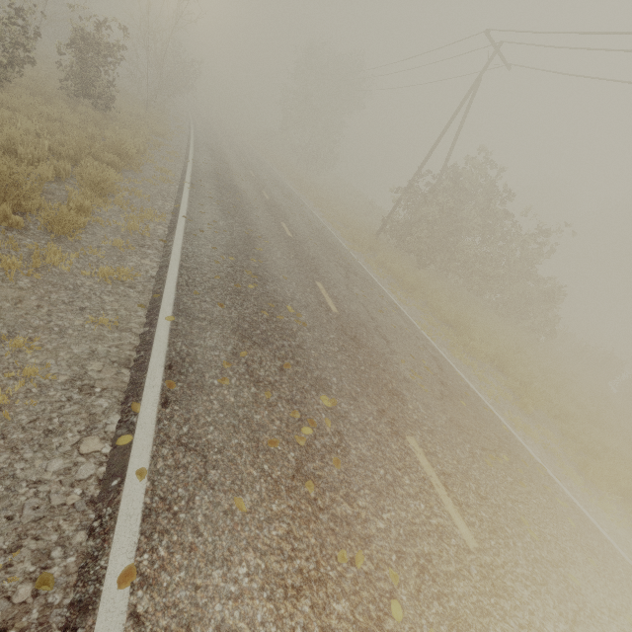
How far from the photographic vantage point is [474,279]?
1775 centimetres

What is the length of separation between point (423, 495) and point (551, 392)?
8.99 metres

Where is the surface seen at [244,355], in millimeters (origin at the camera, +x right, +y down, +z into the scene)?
(-1064, 594, 4695)

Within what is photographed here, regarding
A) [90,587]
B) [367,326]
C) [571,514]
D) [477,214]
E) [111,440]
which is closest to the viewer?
[90,587]

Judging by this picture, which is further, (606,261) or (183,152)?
(606,261)

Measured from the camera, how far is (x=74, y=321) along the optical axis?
13.4 feet

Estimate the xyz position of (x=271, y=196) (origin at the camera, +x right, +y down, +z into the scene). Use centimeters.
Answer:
(-233, -621, 1636)

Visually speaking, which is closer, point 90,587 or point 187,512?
point 90,587

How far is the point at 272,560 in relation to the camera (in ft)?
8.75

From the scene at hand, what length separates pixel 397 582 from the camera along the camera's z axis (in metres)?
2.93

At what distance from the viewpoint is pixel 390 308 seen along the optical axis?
10.1 metres

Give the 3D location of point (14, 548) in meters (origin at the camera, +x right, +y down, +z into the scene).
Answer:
(-2.10, 1.62, 2.20)

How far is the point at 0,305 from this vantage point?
378 cm

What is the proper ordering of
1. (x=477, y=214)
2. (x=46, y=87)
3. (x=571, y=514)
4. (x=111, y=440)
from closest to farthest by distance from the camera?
(x=111, y=440) → (x=571, y=514) → (x=46, y=87) → (x=477, y=214)

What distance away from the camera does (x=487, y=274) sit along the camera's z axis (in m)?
17.4

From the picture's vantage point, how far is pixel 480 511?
4227 mm

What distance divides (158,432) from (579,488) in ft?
26.9

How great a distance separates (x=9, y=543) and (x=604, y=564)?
23.2 ft

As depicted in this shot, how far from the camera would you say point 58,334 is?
3822 mm

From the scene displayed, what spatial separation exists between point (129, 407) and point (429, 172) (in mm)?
21770

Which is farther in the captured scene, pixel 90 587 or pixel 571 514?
pixel 571 514
